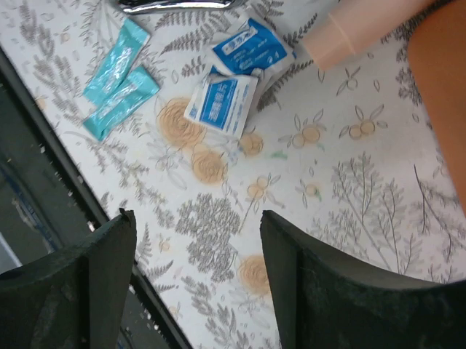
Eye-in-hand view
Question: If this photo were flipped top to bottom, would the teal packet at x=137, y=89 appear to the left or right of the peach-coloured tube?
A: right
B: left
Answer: B

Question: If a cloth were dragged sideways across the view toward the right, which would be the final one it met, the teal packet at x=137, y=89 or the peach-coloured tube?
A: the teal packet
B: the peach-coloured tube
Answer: B

